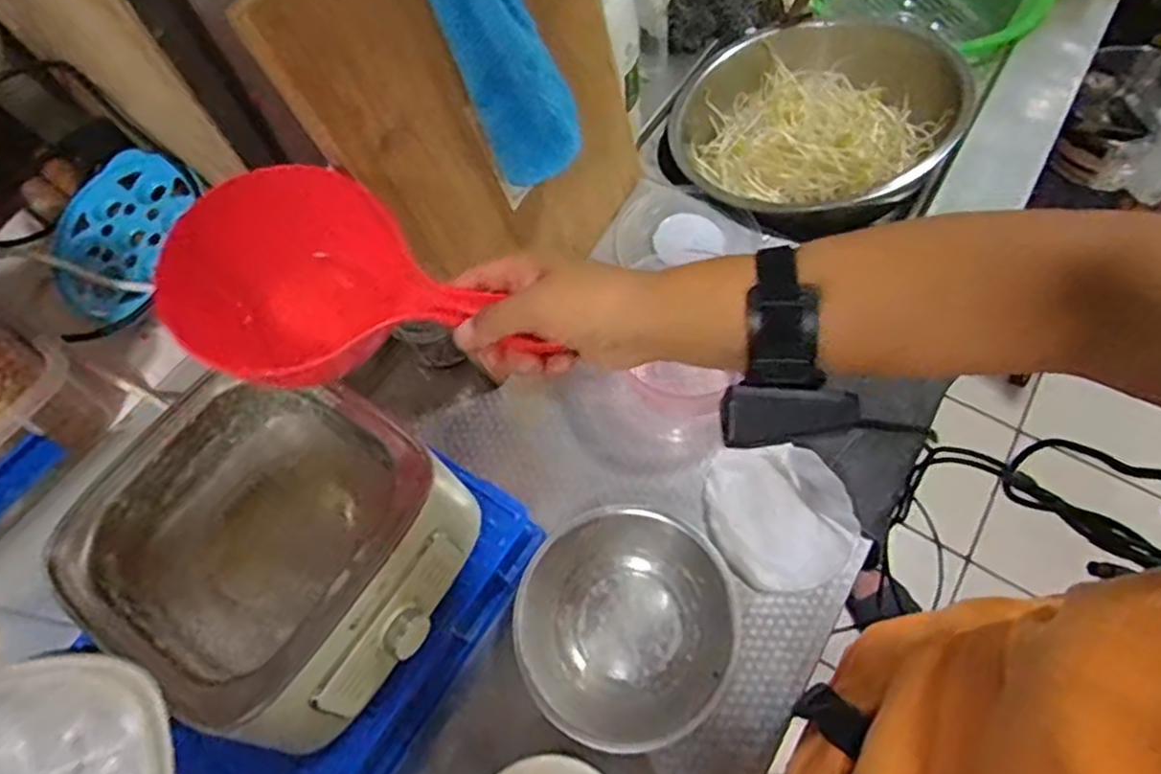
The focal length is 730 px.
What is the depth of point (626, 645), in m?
0.603
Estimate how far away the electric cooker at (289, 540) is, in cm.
54.6
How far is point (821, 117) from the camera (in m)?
0.875
